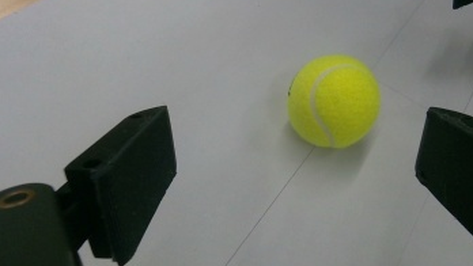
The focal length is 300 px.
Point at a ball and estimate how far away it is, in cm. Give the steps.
Location: (333, 101)
Edges: (333, 54), (333, 147)
Size in the image = 147 - 54 = 93 px
True size: about 6.2 cm
Depth = focal length * true size / size in the image = 300 * 6.2 / 93 = 20.0 cm
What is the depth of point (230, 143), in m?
0.225
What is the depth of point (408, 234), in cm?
20.5
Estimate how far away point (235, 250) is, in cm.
18.5
